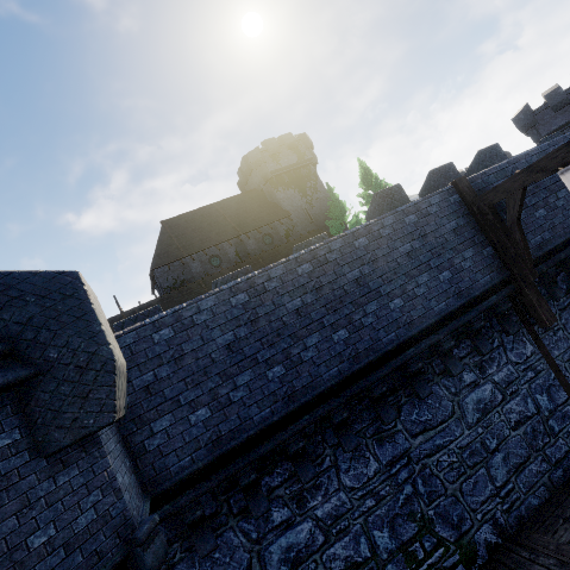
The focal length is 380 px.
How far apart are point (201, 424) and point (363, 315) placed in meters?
3.73

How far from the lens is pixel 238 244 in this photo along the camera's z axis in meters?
37.9

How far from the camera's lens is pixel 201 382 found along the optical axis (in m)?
6.62

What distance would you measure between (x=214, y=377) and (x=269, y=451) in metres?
1.58

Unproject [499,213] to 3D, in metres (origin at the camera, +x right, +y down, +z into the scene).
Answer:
(5.04, -1.71, 9.12)

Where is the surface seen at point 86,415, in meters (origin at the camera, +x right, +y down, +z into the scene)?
(-2.14, 1.40, 4.09)

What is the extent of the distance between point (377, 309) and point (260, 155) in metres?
35.5

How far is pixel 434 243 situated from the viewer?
8.93 metres

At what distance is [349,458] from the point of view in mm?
7569

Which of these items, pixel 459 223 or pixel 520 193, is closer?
pixel 520 193

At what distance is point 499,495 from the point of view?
8.32m

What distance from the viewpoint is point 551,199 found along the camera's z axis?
1057 cm

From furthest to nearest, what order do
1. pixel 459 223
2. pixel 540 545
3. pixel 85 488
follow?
pixel 459 223
pixel 540 545
pixel 85 488

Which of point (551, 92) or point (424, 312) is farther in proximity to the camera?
point (551, 92)

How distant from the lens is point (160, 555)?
445 centimetres

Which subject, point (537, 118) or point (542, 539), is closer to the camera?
point (542, 539)

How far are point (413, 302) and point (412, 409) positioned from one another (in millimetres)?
2228

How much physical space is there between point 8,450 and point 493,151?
19.1 meters

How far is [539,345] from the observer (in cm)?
970

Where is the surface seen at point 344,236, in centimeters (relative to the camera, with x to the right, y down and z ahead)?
(128, -108, 824)

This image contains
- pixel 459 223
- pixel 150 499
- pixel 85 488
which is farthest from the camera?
pixel 459 223

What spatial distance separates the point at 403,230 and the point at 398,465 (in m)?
4.93

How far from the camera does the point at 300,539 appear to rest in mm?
6948
